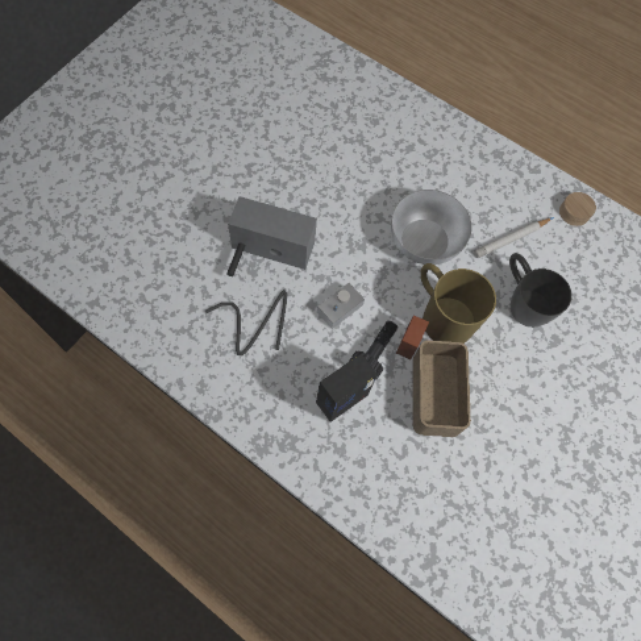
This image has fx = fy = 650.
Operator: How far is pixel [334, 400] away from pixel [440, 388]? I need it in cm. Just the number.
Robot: 20
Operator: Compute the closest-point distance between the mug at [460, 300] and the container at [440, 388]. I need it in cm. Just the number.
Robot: 1
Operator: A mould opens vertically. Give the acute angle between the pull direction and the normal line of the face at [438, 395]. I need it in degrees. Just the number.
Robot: 0
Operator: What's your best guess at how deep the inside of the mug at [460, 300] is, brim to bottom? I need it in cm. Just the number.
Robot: 9
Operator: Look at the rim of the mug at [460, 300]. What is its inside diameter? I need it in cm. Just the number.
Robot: 8
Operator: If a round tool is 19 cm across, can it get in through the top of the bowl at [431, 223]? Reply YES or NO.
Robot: NO
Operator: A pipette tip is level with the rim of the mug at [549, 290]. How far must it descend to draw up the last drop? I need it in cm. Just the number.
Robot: 6
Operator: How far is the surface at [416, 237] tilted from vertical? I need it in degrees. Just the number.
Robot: 90
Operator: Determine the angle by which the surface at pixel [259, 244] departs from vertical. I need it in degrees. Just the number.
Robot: 0
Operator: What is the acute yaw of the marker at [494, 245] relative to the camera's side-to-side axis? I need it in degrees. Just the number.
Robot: 28
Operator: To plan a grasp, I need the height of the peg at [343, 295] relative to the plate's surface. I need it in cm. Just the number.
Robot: 1
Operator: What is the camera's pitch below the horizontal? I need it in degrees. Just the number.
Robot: 69
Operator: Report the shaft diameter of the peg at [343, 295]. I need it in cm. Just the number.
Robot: 2
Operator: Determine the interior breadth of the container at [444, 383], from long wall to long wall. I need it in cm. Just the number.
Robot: 6
